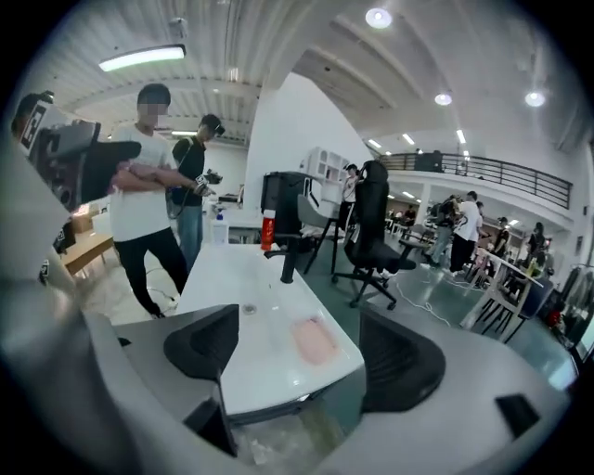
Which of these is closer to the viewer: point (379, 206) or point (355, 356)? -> point (355, 356)
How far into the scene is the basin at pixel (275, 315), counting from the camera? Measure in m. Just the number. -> 0.344
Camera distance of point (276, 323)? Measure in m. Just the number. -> 0.322
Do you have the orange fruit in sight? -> No
